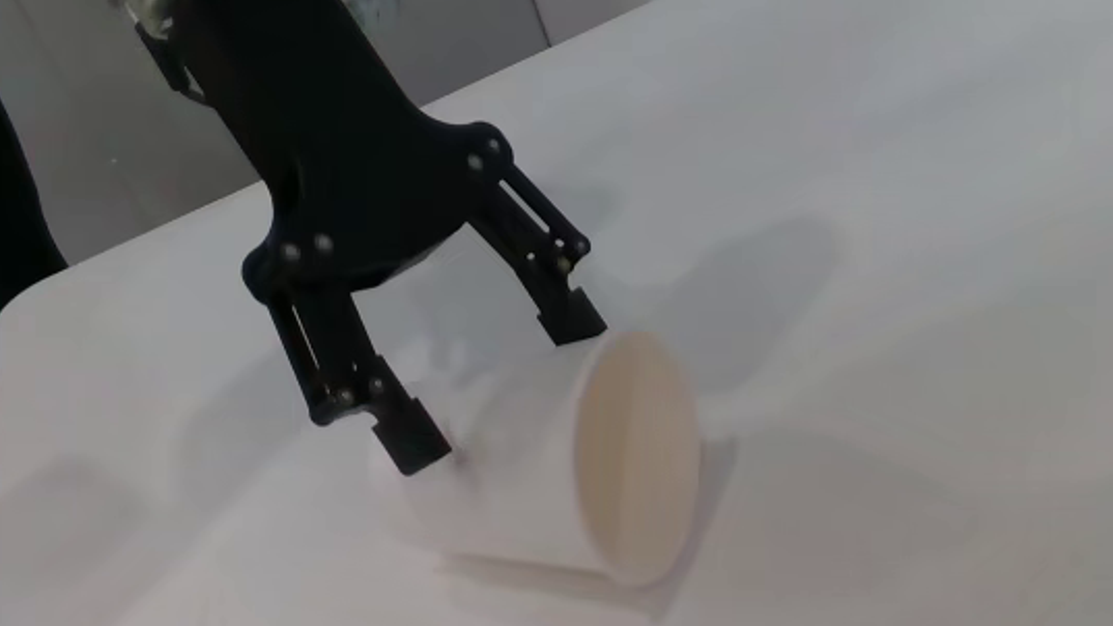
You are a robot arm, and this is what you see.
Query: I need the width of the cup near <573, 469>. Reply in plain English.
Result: Best guess: 8.2 centimetres.
